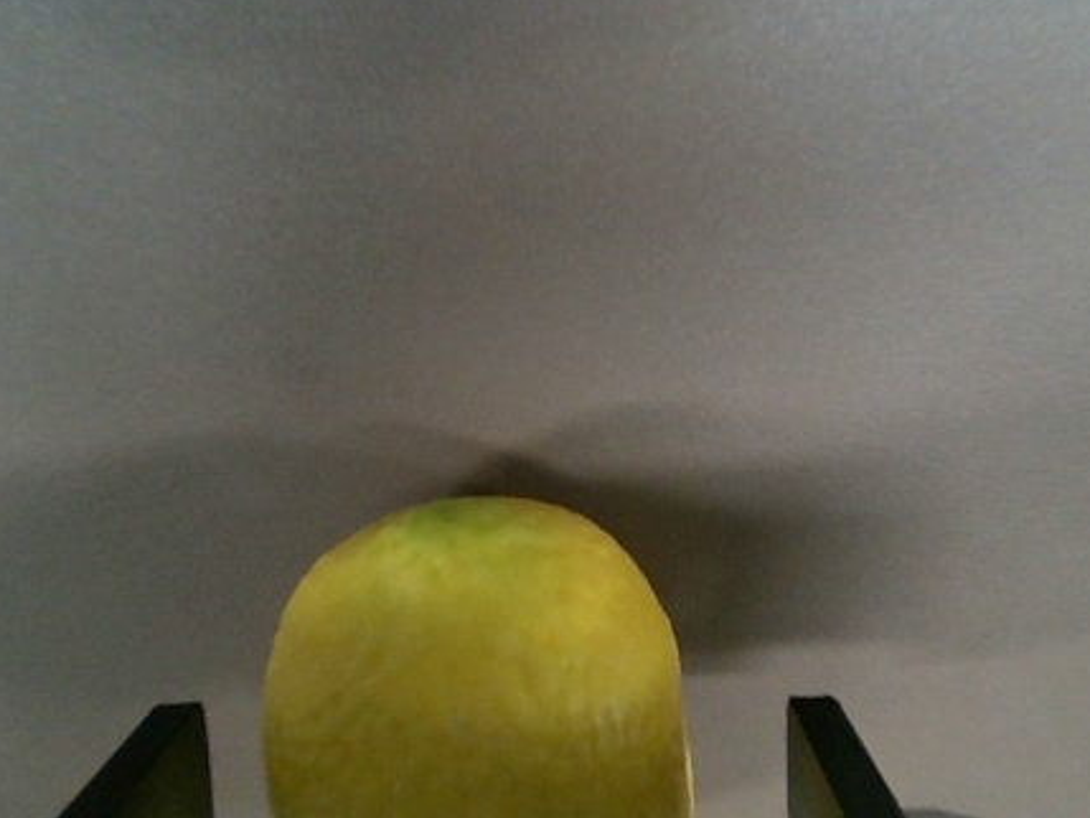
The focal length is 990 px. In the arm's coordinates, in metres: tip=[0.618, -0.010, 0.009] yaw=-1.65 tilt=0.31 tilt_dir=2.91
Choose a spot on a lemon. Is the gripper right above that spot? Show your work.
Lemon: pixel (476, 743)
Going straight down, the gripper lands at: (500, 712)
Error right in the image ≈ 0.001 m
Error up in the image ≈ 0.026 m (measured parallel to the ground, though from here the point appears below the landing spot)
Image right, in the arm's axes = (cos(yaw), sin(yaw)) = (cos(-1.65), sin(-1.65)) = (-0.079, -0.997)
Image up, in the arm's axes = (-sin(yaw), cos(yaw)) = (0.997, -0.079)
Move = error right · image right + error up · image up = 0.001 · (-0.079, -0.997) + 0.026 · (0.997, -0.079) = (0.026, -0.003) m
Target = tip + move = (0.618, -0.010) + (0.026, -0.003) = (0.644, -0.013) m
Distance to move = √(0.026² + (-0.003)²) = 0.026 m
Lined up (within 0.02 m)? 0.026 ≥ 0.02, so no
